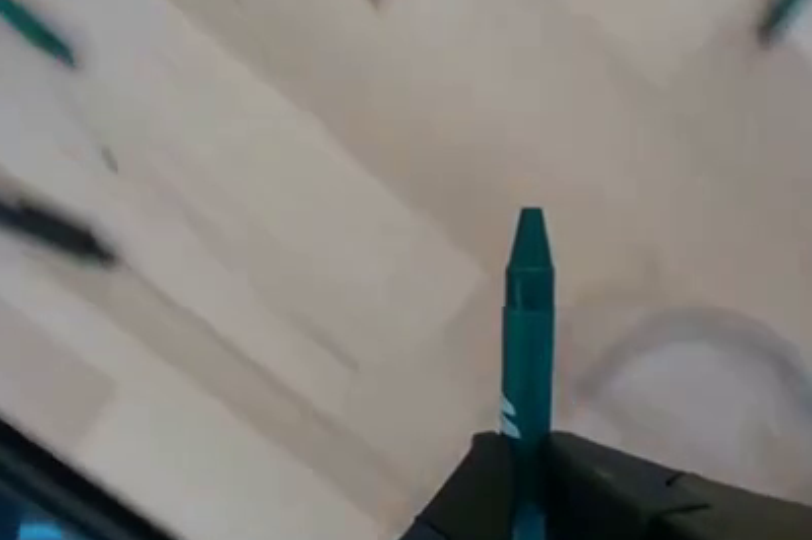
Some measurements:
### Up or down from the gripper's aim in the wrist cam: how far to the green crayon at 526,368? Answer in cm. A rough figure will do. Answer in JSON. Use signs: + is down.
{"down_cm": -2}

